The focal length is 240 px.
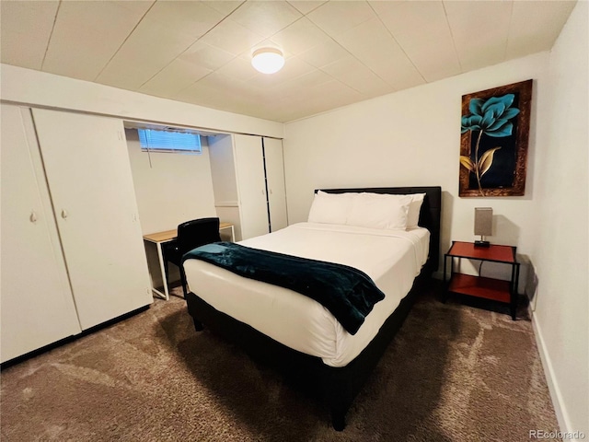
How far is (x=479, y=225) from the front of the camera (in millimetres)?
2277

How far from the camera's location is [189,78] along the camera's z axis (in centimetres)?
223

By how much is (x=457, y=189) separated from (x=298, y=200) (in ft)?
7.63

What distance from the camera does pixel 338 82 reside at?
2479 millimetres

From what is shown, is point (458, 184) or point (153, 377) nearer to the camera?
point (153, 377)

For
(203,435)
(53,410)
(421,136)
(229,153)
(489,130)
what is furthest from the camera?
(229,153)

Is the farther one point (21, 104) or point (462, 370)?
point (21, 104)

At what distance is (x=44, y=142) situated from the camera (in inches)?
76.8

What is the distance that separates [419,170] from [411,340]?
1.89 m

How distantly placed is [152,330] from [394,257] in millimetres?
2266

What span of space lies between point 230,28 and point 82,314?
107 inches

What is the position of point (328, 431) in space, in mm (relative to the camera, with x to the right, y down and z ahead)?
(170, 1067, 1197)

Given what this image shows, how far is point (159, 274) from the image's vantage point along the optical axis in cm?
323

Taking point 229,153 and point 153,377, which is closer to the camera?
point 153,377

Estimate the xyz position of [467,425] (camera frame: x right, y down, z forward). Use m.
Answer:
(0.87, 1.03, 1.18)

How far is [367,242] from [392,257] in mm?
384

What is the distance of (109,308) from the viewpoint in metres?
2.35

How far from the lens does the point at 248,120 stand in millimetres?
3525

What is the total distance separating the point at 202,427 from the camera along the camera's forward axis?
1.26 metres

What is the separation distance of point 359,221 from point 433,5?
1.81 meters

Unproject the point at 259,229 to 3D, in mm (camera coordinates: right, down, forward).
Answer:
(-577, 142, 3844)

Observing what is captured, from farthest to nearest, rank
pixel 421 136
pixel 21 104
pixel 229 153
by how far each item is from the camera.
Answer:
pixel 229 153 → pixel 421 136 → pixel 21 104

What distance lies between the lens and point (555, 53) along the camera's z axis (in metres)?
1.82
